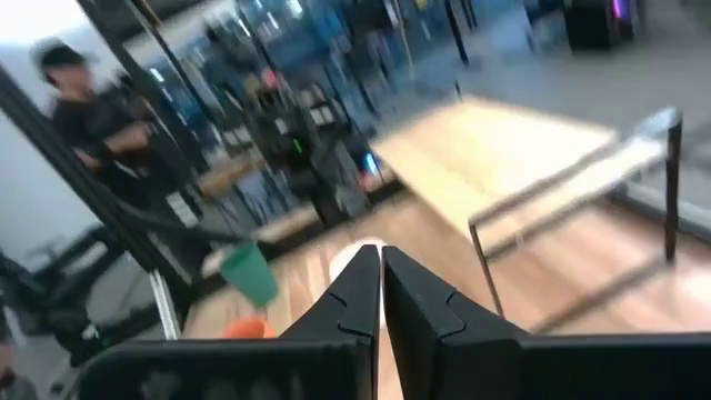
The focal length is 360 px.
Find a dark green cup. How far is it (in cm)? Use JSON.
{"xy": [246, 271], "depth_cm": 61.1}
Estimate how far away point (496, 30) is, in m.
4.618
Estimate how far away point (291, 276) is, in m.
0.701
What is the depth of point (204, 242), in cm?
72.2
